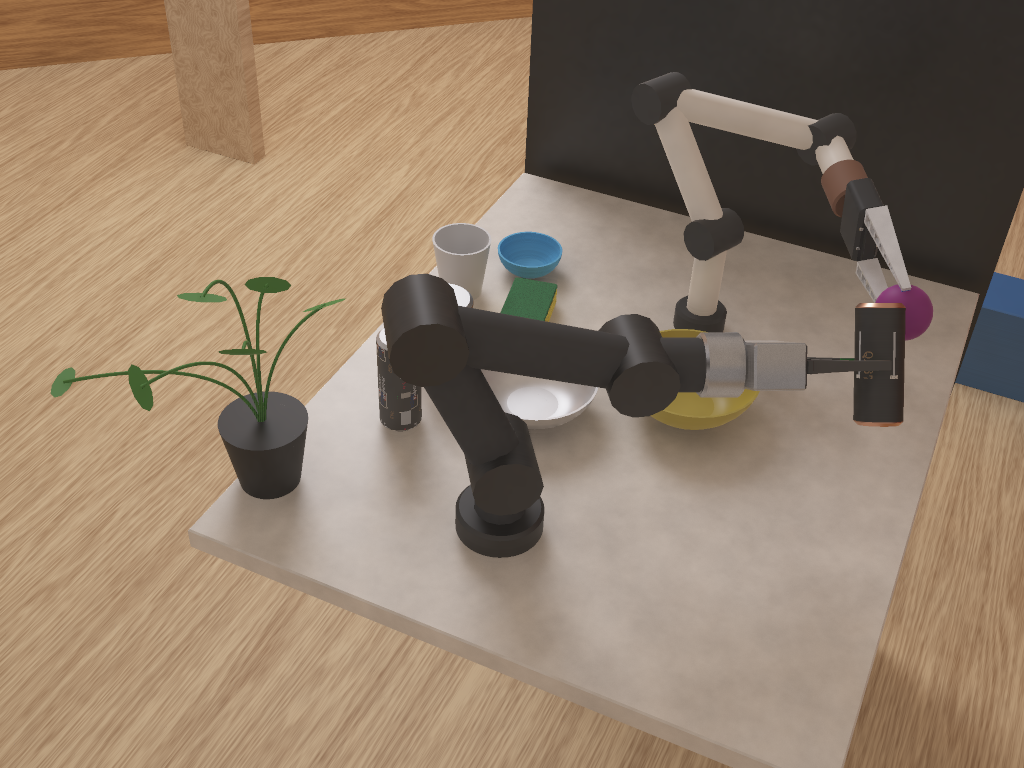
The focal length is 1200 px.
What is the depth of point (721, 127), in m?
1.573
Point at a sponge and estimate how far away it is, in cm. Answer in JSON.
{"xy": [531, 299], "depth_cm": 167.7}
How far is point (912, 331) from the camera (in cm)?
137.8
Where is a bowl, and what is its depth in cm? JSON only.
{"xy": [529, 254], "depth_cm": 180.8}
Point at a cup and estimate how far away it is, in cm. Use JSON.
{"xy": [462, 265], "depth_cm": 166.8}
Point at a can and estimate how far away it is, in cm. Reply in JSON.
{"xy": [879, 346], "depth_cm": 129.8}
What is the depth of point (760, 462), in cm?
148.5
